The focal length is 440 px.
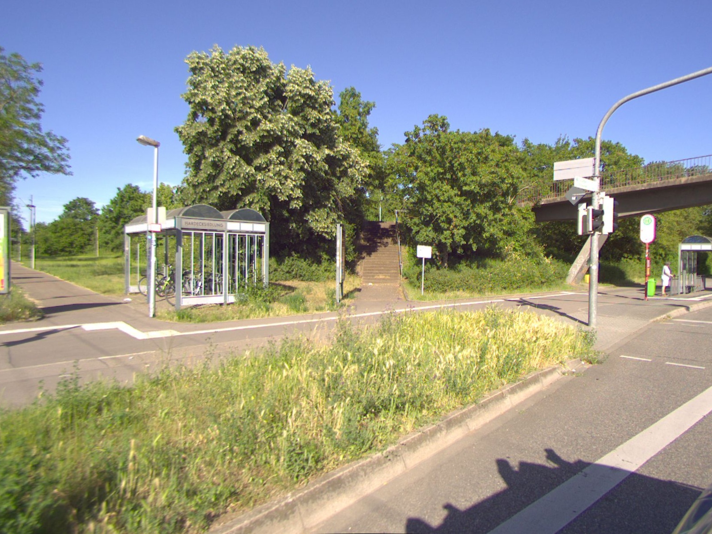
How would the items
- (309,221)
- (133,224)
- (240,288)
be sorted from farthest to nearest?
(309,221), (133,224), (240,288)

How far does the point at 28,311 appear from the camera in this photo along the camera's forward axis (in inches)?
422

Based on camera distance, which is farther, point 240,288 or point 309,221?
point 309,221

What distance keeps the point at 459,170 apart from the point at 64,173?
2237cm

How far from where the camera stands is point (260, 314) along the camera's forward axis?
1226cm

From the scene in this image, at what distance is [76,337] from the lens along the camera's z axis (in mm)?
8992

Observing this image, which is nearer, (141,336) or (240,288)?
(141,336)

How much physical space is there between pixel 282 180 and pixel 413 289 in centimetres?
684

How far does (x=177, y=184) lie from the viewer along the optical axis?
1998cm

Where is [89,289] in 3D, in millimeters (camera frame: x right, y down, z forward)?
(-10912, 888, 18596)

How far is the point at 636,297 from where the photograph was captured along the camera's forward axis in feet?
60.3

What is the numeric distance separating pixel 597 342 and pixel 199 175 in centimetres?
1576

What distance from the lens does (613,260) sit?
35.5 m

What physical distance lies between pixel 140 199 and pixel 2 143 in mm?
46345

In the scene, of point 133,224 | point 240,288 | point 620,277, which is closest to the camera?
point 240,288

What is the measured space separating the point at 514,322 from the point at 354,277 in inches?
626

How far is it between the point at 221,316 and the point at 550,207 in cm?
2464

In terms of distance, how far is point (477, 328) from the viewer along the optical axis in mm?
6828

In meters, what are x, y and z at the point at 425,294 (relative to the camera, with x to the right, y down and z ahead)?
(2.69, 1.02, 16.96)

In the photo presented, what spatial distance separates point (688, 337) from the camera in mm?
9089

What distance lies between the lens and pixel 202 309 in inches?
501

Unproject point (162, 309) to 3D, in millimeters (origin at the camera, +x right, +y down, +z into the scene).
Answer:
(-5661, 1192, 13179)

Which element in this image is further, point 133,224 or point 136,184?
point 136,184
